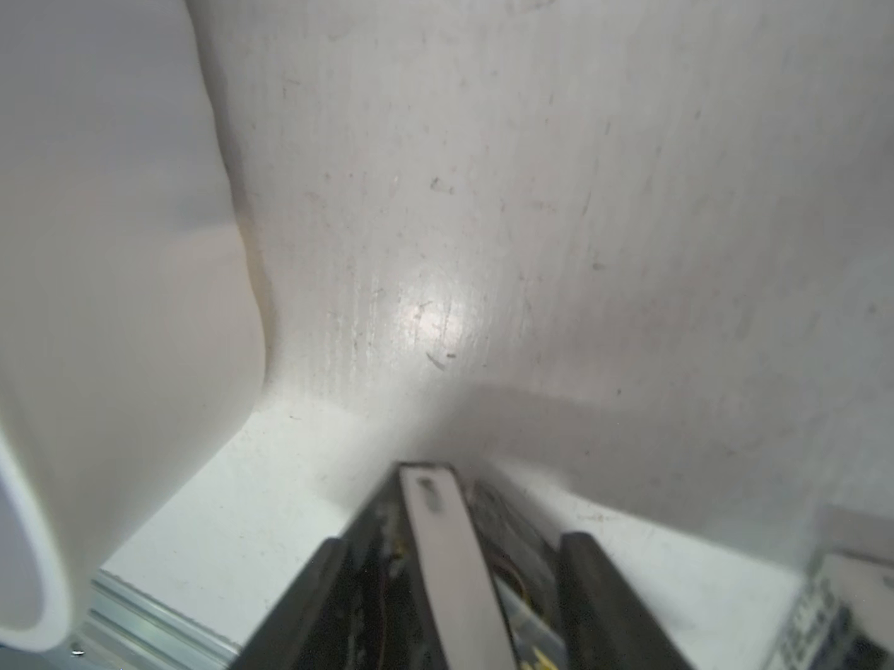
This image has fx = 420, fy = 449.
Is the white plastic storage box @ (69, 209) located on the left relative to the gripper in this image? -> yes
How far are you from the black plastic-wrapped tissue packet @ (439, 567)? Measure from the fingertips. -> 2.2 centimeters
